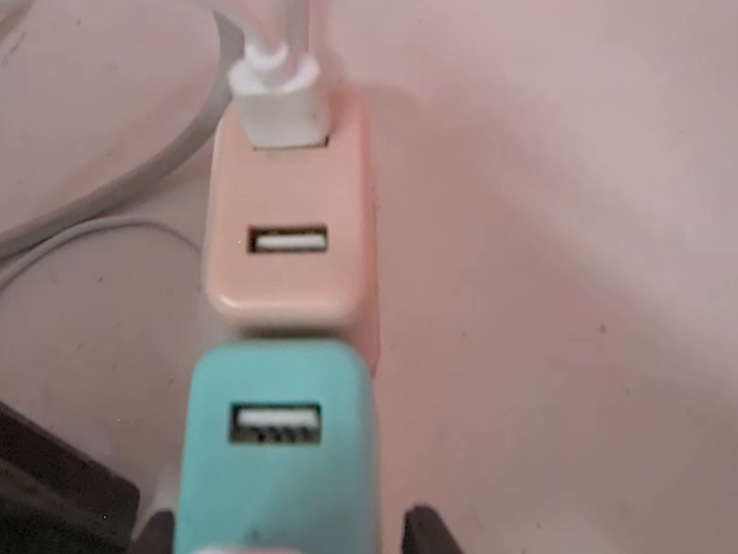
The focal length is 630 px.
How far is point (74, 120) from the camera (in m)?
0.224
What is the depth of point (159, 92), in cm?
22.0
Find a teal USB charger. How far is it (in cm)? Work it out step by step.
Pixel: (280, 429)
Opposite edges: (176, 524), (378, 524)
Span in pixels = 378 - 176 = 202 px
Real span ≈ 2.6 cm
Distance = focal length * real span / span in pixels = 630 * 2.6 / 202 = 8.1 cm
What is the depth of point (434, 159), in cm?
18.0
